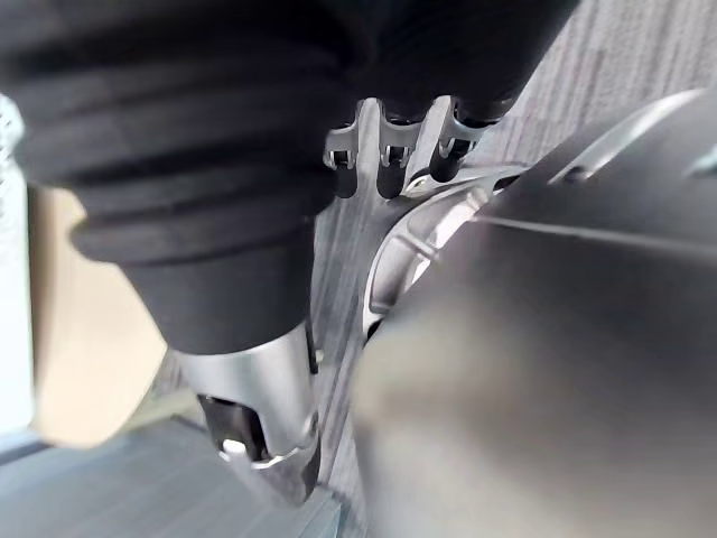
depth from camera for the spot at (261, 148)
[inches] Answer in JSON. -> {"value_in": 2.0}
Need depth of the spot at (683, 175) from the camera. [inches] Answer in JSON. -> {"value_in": 2.5}
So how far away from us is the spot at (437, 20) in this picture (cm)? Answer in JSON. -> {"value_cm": 6.1}
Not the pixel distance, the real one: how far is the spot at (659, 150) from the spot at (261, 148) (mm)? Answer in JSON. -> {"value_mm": 80}
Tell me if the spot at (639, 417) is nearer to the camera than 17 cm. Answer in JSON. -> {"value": true}
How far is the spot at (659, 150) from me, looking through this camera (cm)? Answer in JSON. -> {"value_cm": 7.0}
